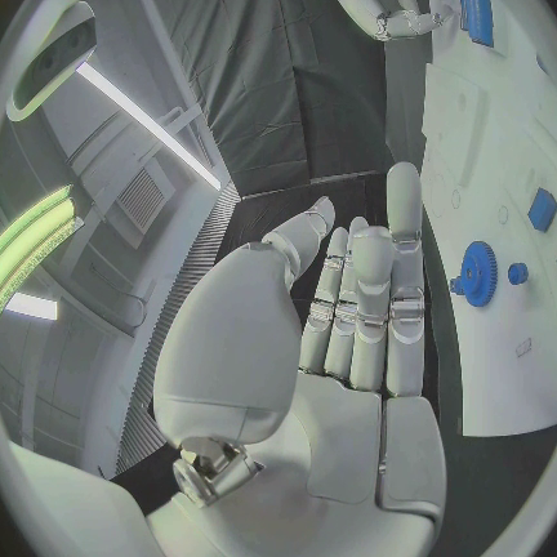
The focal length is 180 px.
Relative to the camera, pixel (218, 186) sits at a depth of 170 cm.
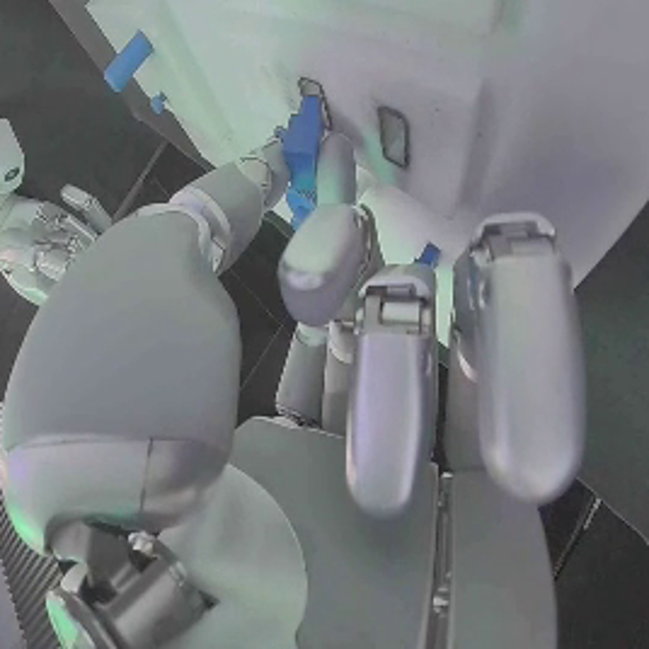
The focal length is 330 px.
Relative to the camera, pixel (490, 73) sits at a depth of 7 cm.
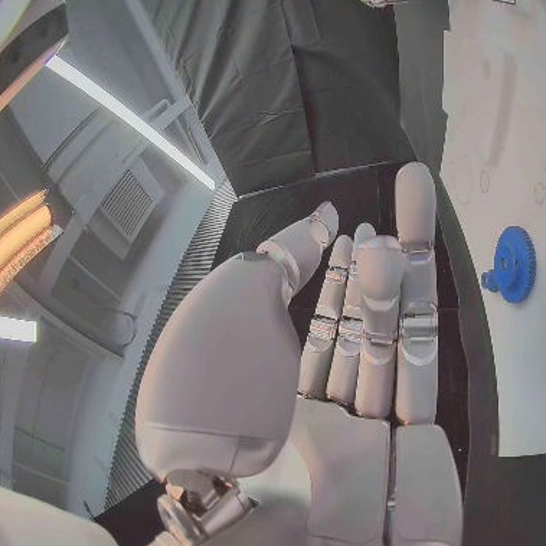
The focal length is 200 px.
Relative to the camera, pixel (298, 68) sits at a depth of 78 cm.
